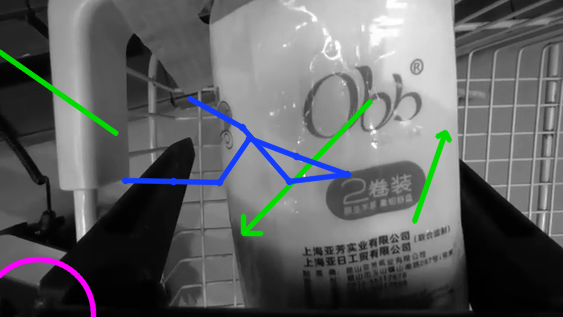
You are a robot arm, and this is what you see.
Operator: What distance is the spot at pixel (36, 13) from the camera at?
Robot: 11.8 in
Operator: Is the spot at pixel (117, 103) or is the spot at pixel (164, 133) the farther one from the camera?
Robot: the spot at pixel (164, 133)
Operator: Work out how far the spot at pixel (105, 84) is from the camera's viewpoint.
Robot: 4.6 in
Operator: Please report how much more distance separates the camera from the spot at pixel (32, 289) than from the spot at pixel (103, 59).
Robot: 19.9 in
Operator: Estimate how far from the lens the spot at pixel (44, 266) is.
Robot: 23.9 in
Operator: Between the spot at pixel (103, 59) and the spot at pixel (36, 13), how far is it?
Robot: 11.0 in
